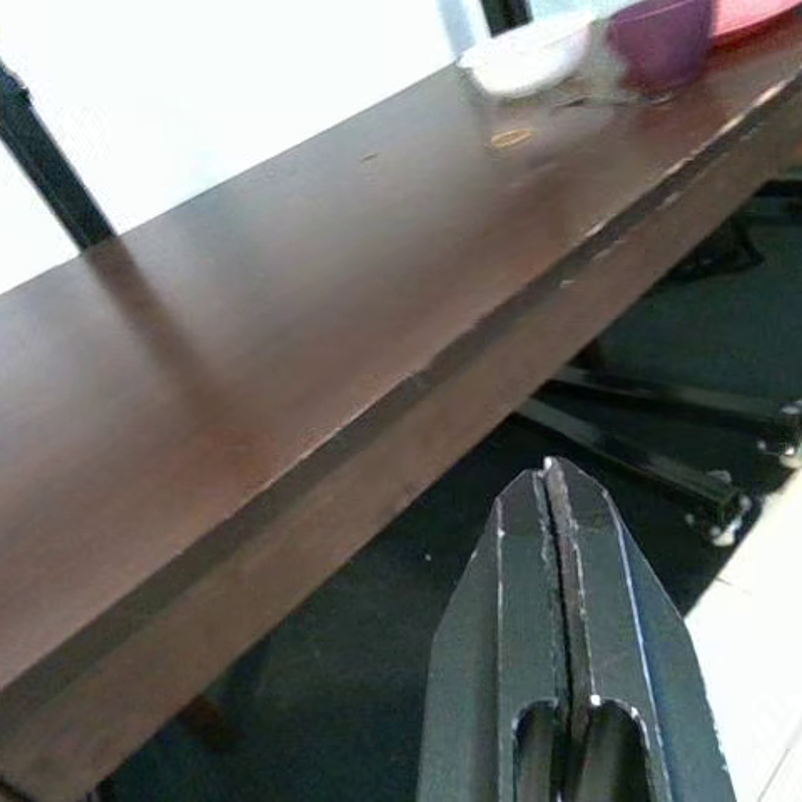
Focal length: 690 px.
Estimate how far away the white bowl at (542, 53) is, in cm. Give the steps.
True size ≈ 13.0 cm
Opposite edges: (472, 81), (588, 36)
Apparent size = √((588 − 472)² + (81 − 36)²) = 124 px
Depth = focal length × true size ÷ apparent size = 690 × 13.0 ÷ 124 = 72.3 cm
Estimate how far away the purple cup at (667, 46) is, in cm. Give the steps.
True size ≈ 8.2 cm
Opposite edges: (612, 46), (707, 46)
Apparent size = 707 − 612 = 95 px
Depth = focal length × true size ÷ apparent size = 690 × 8.2 ÷ 95 = 59.6 cm
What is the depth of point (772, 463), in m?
1.01
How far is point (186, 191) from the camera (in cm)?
100.7
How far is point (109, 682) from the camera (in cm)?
28.3
